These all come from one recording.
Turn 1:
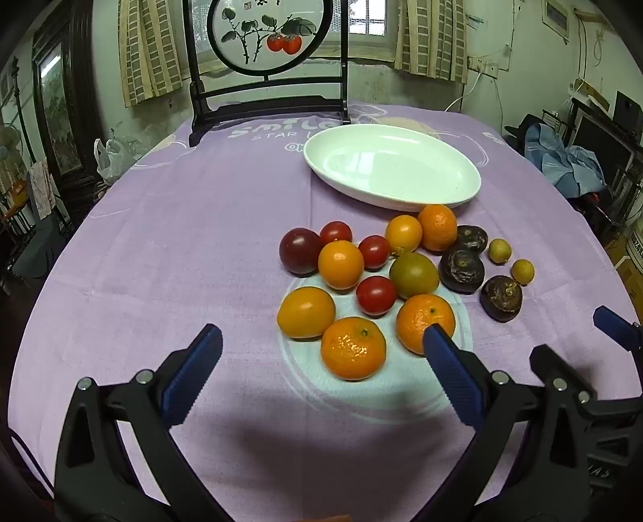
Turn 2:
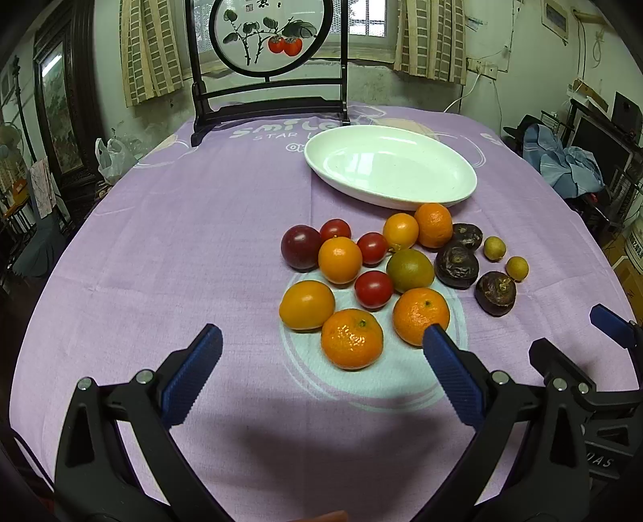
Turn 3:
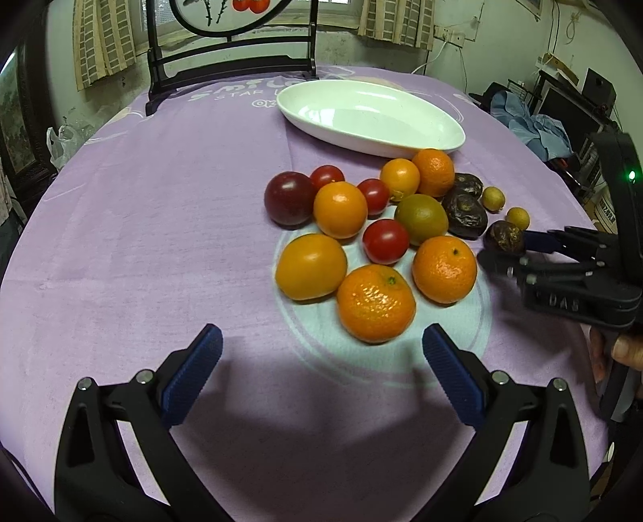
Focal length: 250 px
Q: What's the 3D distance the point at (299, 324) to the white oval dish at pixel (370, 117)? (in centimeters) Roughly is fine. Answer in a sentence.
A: Taking depth into account, the point at (299, 324) and the white oval dish at pixel (370, 117) are 31 cm apart.
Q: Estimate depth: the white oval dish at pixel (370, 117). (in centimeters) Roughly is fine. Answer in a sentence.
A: Along the camera's viewing axis, the white oval dish at pixel (370, 117) is 31 cm out.
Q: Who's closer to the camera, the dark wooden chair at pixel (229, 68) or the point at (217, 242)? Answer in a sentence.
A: Of the dark wooden chair at pixel (229, 68) and the point at (217, 242), the lower depth value goes to the point at (217, 242).
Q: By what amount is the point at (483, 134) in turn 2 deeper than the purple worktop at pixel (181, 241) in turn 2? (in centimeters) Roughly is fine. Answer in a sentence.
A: The additional distance from the camera to the point at (483, 134) in turn 2, beyond the purple worktop at pixel (181, 241) in turn 2, is 22 cm.
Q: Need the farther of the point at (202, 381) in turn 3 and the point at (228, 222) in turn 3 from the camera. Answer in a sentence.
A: In terms of distance to the camera, between the point at (202, 381) in turn 3 and the point at (228, 222) in turn 3 the larger belongs to the point at (228, 222) in turn 3.
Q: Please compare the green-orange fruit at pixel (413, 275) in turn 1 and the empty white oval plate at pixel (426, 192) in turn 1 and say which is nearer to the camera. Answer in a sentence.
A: Between the green-orange fruit at pixel (413, 275) in turn 1 and the empty white oval plate at pixel (426, 192) in turn 1, the one that comes first in depth is the green-orange fruit.
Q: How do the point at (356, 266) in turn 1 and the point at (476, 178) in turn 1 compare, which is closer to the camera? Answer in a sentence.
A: When the point at (356, 266) in turn 1 and the point at (476, 178) in turn 1 are compared by distance to the camera, the closer is the point at (356, 266) in turn 1.
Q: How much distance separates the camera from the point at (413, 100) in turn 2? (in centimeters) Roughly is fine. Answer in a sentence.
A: The distance between the lens and the point at (413, 100) in turn 2 is 98 cm.
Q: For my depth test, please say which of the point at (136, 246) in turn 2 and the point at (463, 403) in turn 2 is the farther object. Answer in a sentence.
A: Given the point at (136, 246) in turn 2 and the point at (463, 403) in turn 2, the farther one from the lens is the point at (136, 246) in turn 2.
